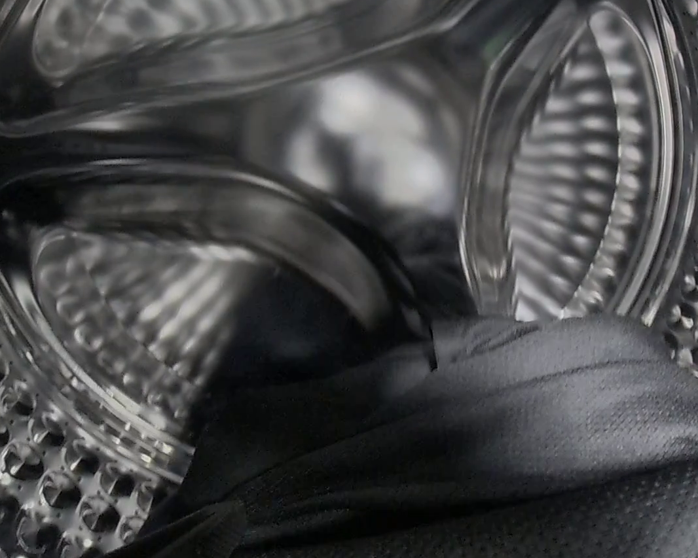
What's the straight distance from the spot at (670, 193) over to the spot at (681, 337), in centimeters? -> About 11.9 centimeters.
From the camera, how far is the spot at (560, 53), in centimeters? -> Its depth is about 16.6 centimeters.
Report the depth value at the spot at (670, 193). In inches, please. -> Depth: 8.0 inches.
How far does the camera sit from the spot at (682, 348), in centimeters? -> 18.9 centimeters or so.
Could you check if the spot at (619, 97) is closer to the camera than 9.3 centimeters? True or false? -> False
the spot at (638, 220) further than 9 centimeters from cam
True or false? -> True
